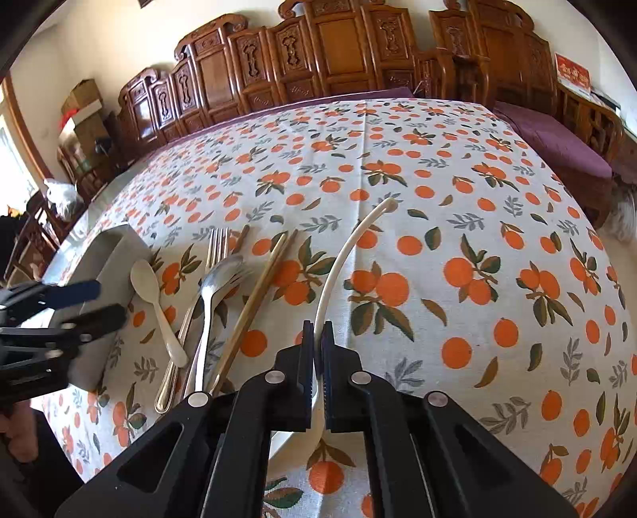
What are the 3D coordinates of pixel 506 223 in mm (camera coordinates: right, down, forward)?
(178, -43, 178)

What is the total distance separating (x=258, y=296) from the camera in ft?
0.611

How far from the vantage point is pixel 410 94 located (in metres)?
0.771

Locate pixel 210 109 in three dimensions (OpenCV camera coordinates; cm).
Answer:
(-62.5, -93.0, 111.0)

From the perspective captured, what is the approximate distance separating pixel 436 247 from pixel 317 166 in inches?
7.45

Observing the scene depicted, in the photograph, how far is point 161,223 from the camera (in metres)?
0.313

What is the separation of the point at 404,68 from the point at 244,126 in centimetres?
84.5

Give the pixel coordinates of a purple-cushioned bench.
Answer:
[557,147]

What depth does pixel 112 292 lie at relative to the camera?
200 mm

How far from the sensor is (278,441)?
119 mm

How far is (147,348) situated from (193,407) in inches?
6.78

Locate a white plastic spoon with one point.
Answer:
(346, 247)

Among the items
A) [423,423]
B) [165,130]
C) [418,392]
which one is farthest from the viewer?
[165,130]

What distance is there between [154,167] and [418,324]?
0.768 metres

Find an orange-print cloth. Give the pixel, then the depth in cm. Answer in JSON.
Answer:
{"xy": [477, 239], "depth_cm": 17.6}

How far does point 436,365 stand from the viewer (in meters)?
0.128

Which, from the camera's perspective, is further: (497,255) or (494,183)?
(494,183)

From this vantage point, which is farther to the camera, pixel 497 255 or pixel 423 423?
pixel 497 255

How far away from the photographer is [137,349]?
0.182 metres

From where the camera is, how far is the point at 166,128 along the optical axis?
4.014 ft
